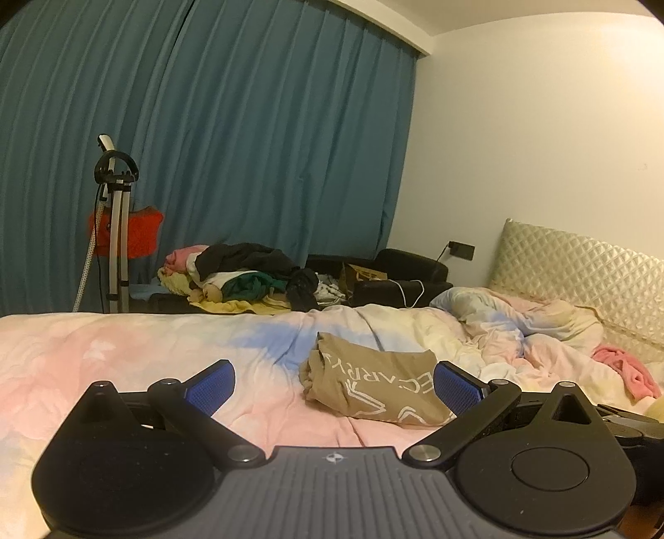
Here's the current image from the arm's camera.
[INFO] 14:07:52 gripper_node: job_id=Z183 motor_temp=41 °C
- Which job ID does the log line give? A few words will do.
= Job ID Z183
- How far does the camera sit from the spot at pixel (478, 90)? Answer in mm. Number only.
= 1561
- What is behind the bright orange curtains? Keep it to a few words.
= The curtains are blue; what's behind isn't visible.
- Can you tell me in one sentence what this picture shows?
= A robot gripper is in front of a pastel-covered bed with a folded brown item on it, with a heap of clothes, a stand and long curtains in the background.
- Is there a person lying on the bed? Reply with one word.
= No
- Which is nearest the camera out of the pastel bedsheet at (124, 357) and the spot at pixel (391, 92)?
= pastel bedsheet at (124, 357)
